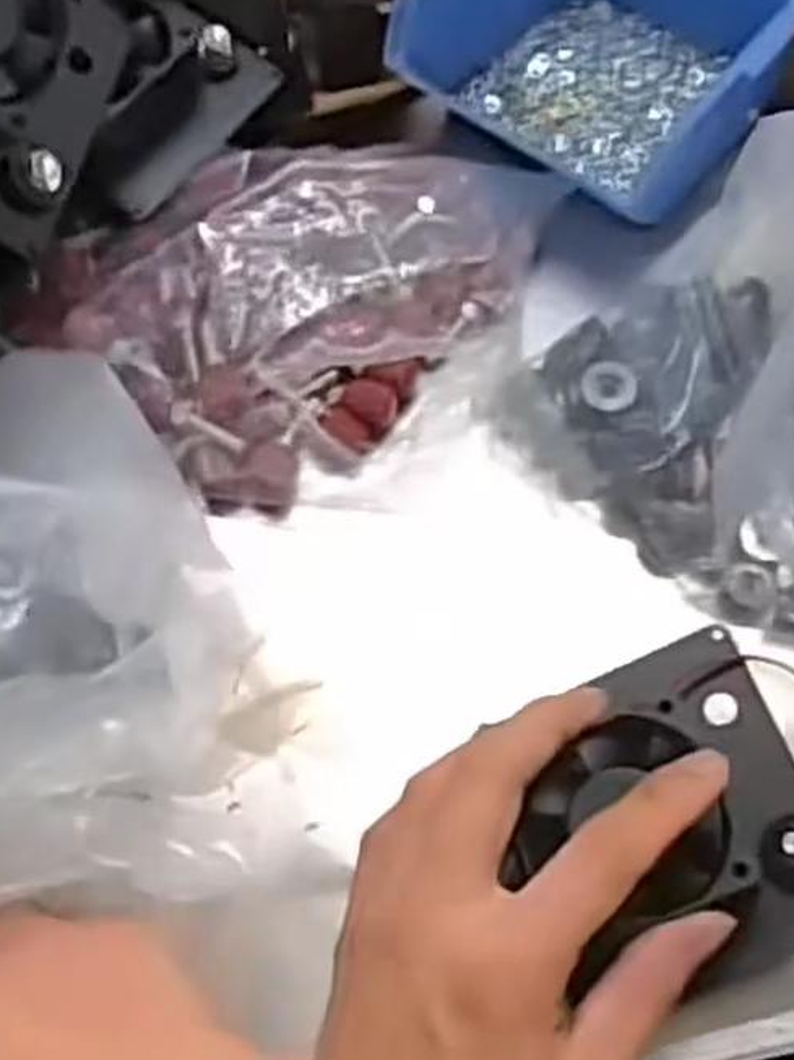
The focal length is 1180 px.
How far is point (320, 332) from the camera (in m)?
0.412
